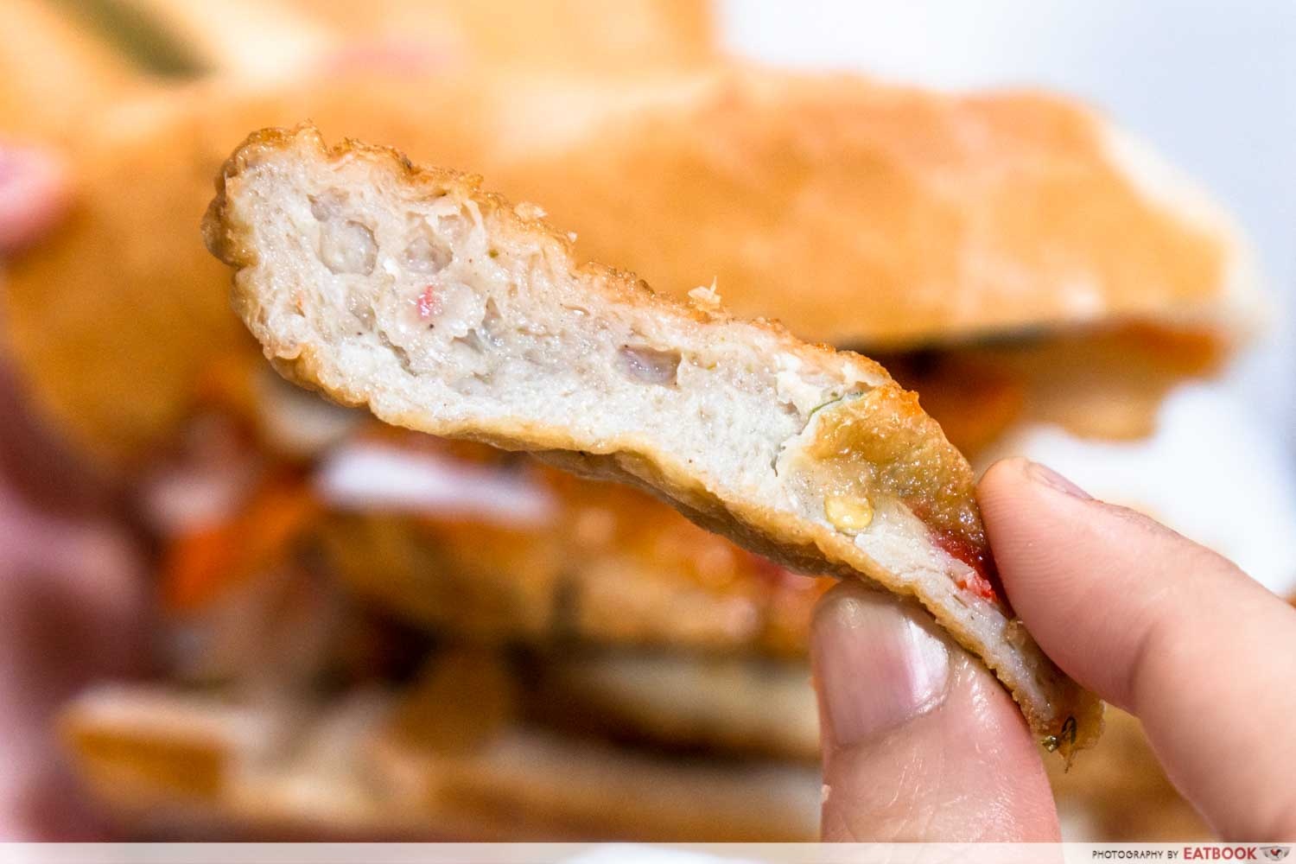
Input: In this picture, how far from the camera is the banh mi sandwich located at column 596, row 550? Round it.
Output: Its depth is about 0.15 m.
